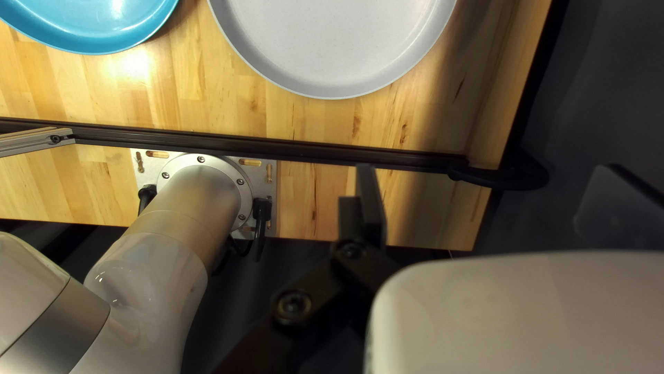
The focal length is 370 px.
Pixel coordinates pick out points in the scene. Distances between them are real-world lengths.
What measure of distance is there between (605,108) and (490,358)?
0.43m

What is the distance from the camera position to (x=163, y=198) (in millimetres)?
390

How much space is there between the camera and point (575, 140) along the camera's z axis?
417 millimetres

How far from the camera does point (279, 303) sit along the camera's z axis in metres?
0.09

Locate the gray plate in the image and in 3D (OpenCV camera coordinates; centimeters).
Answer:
(332, 45), at (0.4, -15.2, 40.2)

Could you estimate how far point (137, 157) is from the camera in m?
0.47

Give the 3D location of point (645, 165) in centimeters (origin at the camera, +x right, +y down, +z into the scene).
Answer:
(29.2, -1.8, 33.8)

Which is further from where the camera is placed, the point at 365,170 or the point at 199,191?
the point at 199,191

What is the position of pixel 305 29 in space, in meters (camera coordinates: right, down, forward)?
(-0.025, -0.167, 0.395)

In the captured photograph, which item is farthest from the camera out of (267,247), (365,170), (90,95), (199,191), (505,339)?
(267,247)

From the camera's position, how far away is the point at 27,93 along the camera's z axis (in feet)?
1.44

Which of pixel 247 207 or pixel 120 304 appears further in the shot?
pixel 247 207

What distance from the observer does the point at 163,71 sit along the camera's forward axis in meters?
0.42

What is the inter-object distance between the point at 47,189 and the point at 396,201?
1.572 ft

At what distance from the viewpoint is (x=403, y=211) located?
50.1 centimetres

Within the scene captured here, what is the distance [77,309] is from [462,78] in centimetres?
41.2

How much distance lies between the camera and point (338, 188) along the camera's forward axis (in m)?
0.49

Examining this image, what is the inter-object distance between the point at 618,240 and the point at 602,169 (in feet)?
0.09
